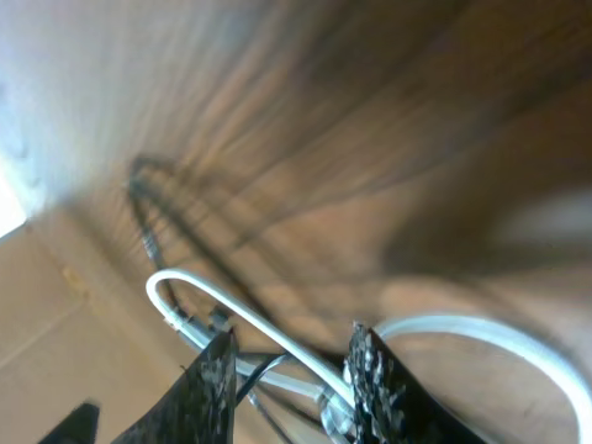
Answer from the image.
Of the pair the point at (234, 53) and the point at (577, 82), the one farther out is the point at (234, 53).
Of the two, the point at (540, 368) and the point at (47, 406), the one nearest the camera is the point at (540, 368).
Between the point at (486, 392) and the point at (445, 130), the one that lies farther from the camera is the point at (486, 392).
